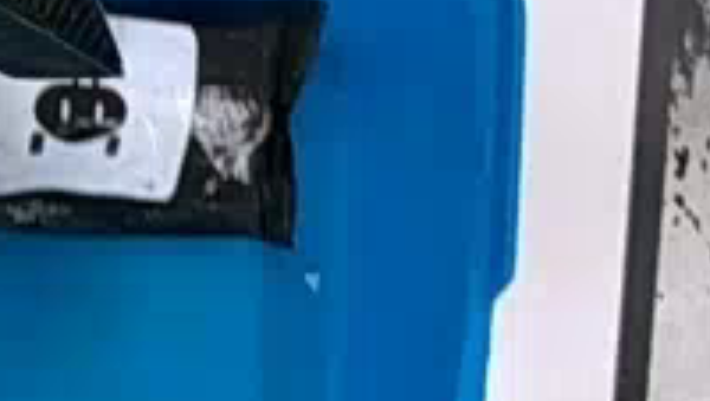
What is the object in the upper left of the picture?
It looks like a shiny black packet with a white label.
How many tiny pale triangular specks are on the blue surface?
Just one.
If I'm looking through this camera, how far away is the packet located at <250, 125>? Reply in plain English.
Depth: 256 mm.
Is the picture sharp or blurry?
It is blurry, with soft edges and little fine detail.
